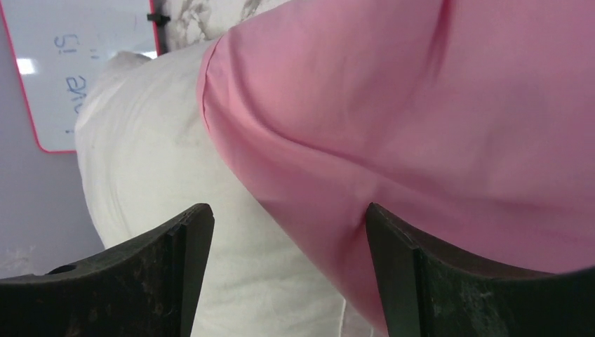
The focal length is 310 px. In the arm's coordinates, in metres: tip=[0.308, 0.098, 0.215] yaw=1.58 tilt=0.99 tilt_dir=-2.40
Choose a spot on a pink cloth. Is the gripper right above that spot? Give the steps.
Pink cloth: at (408, 104)
Spot straight below the gripper: (312, 201)
Error right in the picture ≈ 0.029 m
Error up in the picture ≈ 0.050 m
Picture right, in the arm's axes = (cos(yaw), sin(yaw)) = (cos(1.58), sin(1.58)) = (-0.009, 1.000)
Picture up, in the arm's axes = (-sin(yaw), cos(yaw)) = (-1.000, -0.009)
Move = error right · picture right + error up · picture up = 0.029 · (-0.009, 1.000) + 0.050 · (-1.000, -0.009) = (-0.050, 0.029) m
Goal = tip + move = (0.308, 0.098) + (-0.050, 0.029) = (0.258, 0.127) m
Distance to move = √((-0.050)² + 0.029²) = 0.058 m
Lined up (within 0.02 m)? 0.058 ≥ 0.02, so no
